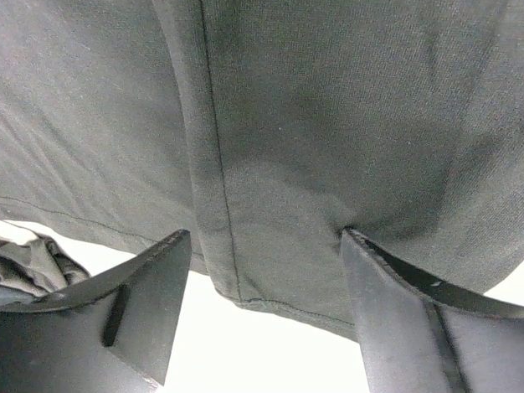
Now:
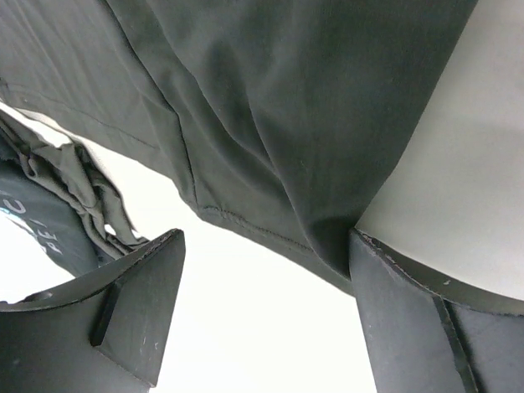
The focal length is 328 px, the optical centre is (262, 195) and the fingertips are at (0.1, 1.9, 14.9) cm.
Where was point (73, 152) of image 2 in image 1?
[43, 248]
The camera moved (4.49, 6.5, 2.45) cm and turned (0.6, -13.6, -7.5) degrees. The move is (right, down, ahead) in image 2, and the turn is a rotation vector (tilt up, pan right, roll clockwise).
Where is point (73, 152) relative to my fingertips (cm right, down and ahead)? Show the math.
In image 1: (43, 248)
Lens distortion: small
Corrected for the turn = (43, 248) rotated by (-0.6, 13.6, 7.5) degrees = (137, 224)
Shift in y = 224 - 152 = 72 px
Pixels from centre = 224 - 195 = 29 px
Depth = (focal length * move down - pixels from centre * move ahead) / shift = (328 * 6.5 - 29 * 2.45) / 72 = (2132 - 71.05) / 72 = 2060.95 / 72 = 28.6 cm
Right of the camera ~ -16.7 cm
Down from the camera ~ -3.7 cm
Offset = (right, down, depth) - fingertips = (-16.7, -3.7, 28.6) - (0.1, 1.9, 14.9) = (-16.8, -5.6, 13.7) cm
Would the fingertips close on that exact spot? no
